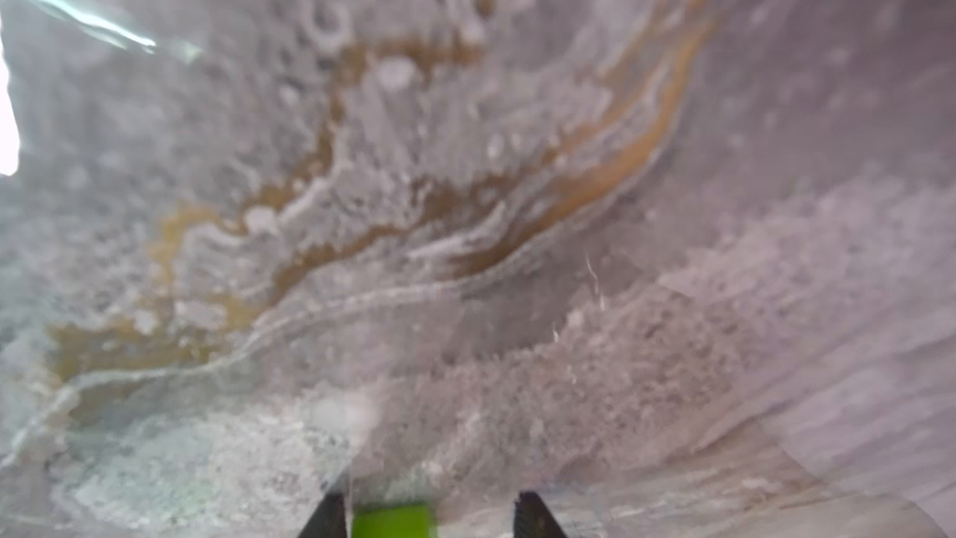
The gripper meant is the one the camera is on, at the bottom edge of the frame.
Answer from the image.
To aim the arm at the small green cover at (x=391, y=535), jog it 9 millimetres left and 4 millimetres down.
